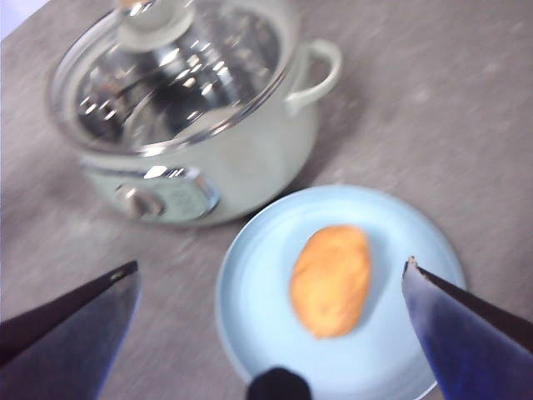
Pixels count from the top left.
vertical offset of the plate located at <343, 375> from the tool axis in the gripper frame? In millimeters, please.
=> 164 millimeters down
vertical offset of the orange-brown oval potato located at <330, 282> from the tool axis in the gripper frame? In millimeters, please.
=> 88 millimeters down
Is the plate located at <343, 375> leftwards compared to the claw? (yes/no)
=> no
Tell me which way, left or right, the TCP should go for the orange-brown oval potato located at <330, 282>.
=> right
Tell me how much farther the gripper must advance to line up with the orange-brown oval potato located at <330, 282>. In millimeters, please.
=> about 124 millimeters
Along the line the hand is pointing, how far ahead of the fingertips does the plate located at <343, 375> lie? In millimeters, please.
=> about 111 millimeters
